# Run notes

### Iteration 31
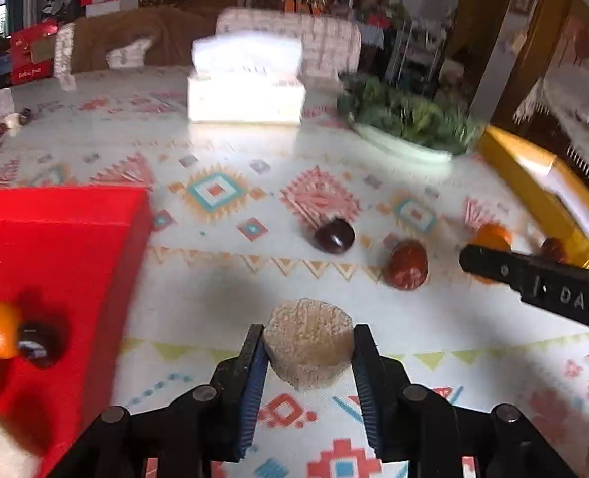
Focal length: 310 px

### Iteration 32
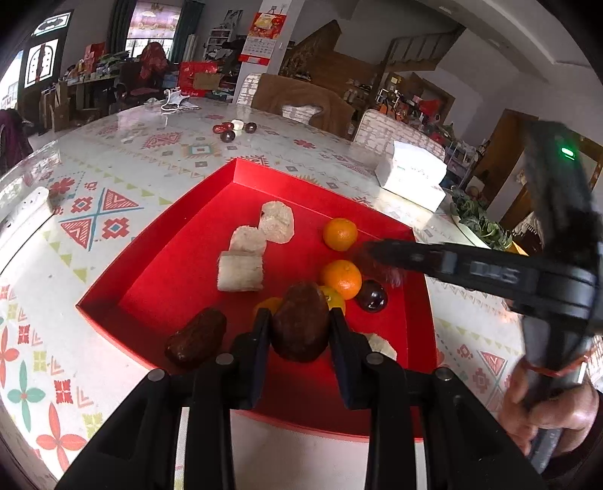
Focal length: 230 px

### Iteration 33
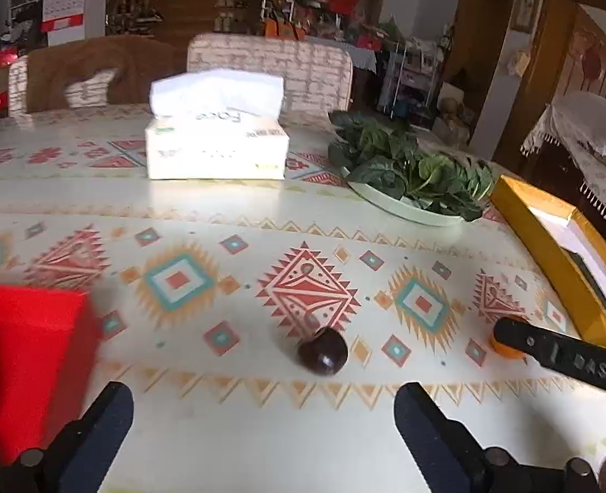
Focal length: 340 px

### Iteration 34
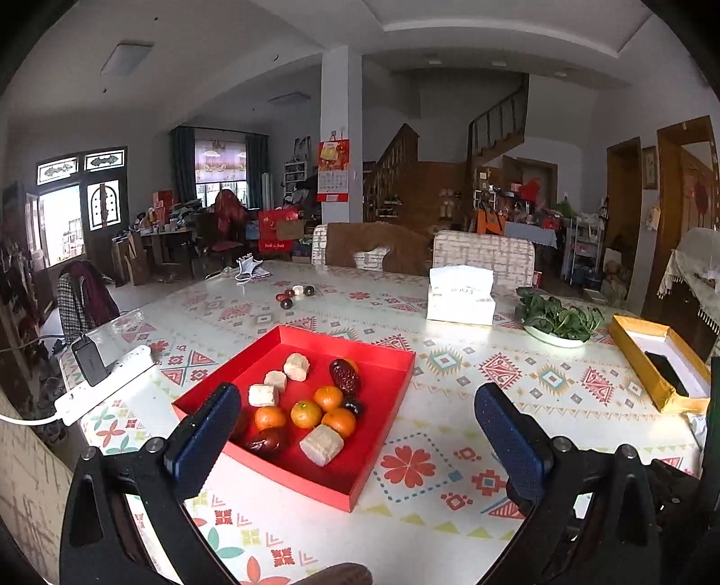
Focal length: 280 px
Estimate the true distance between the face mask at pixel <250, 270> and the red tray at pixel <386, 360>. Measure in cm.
64.2 cm
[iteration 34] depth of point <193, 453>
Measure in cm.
6.3 cm
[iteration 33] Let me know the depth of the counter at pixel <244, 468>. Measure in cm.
13.2 cm
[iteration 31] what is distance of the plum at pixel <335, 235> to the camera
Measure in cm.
20.7 cm
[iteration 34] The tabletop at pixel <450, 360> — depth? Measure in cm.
41.0 cm
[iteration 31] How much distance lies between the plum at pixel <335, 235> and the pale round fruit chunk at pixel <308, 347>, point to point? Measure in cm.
11.3 cm
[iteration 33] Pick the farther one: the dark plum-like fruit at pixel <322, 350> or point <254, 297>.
Point <254, 297>
